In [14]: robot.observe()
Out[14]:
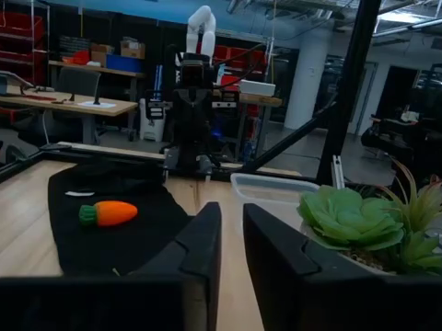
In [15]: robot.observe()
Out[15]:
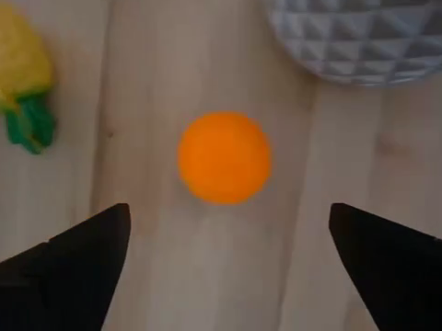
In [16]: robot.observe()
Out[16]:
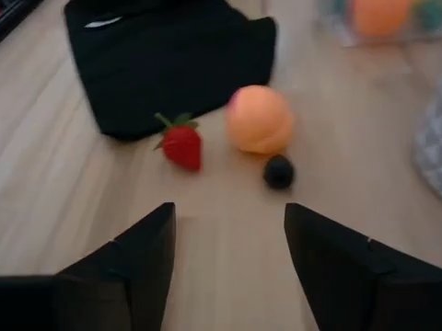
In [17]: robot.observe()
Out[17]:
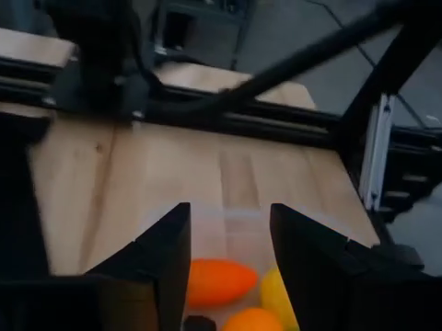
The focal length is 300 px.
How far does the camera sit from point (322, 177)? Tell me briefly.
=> 42.1 cm, roughly.
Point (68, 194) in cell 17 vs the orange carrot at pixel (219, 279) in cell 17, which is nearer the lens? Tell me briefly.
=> The orange carrot at pixel (219, 279) in cell 17.
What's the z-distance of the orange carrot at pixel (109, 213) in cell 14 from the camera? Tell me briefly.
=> Somewhere near 46.7 cm.
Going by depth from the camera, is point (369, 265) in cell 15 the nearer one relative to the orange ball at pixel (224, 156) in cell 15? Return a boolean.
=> True
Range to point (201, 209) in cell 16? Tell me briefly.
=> Close to 21.1 cm.
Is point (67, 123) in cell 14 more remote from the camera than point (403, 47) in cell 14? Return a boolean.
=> False
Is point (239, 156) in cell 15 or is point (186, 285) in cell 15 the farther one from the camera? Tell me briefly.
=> Point (186, 285) in cell 15, it's more distant.
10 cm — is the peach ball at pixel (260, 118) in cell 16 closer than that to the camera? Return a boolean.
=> False
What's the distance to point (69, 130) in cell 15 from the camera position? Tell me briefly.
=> Roughly 18.7 cm from the viewpoint.
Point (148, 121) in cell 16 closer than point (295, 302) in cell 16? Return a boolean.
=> False
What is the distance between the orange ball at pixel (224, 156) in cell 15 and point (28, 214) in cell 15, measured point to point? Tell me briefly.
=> About 13.8 cm.
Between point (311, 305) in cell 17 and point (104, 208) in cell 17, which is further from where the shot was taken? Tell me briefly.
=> Point (104, 208) in cell 17 is the more distant one.
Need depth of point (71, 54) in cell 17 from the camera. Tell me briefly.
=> Around 46.1 cm.
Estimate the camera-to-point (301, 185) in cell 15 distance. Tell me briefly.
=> Looks like 20.5 cm.
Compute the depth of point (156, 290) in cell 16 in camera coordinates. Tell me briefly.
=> About 7.8 cm from the camera.
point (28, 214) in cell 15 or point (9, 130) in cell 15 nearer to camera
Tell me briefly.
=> The nearer one is point (9, 130) in cell 15.
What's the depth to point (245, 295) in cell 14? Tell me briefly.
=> 37.2 cm from the camera.
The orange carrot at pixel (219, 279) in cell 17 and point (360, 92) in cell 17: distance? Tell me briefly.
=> I get 32.9 cm.
